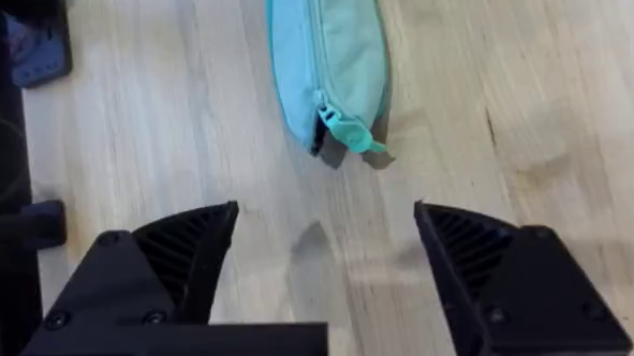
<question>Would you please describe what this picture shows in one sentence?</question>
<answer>A light blue-green zipped pouch lies on a pale wooden surface, with two black gripper fingers in the foreground.</answer>
<question>Let me know the depth of point (530,61). A rough figure will do. Reply in plain English.</question>
<answer>It's about 29 centimeters away.</answer>
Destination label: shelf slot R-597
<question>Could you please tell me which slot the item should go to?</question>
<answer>R-597</answer>
<question>Is the distance from the camera to point (198,149) smaller than the distance from the camera to the zip seen at (321,54)?</question>
<answer>no</answer>
<question>Tell me how far it is between point (568,114) and the zip seen at (321,54). A rough figure will do. Reply in plain English.</question>
<answer>Looks like 18 centimeters.</answer>
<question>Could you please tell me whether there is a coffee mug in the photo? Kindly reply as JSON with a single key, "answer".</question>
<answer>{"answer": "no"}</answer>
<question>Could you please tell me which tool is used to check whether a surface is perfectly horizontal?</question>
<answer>A spirit level</answer>
<question>Compute the norm of the vector from point (604,106) to point (198,149). A rough figure will do. Reply in plain English.</question>
<answer>It's about 33 centimeters.</answer>
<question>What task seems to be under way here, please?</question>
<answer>Possibly reaching for a zipped pouch</answer>
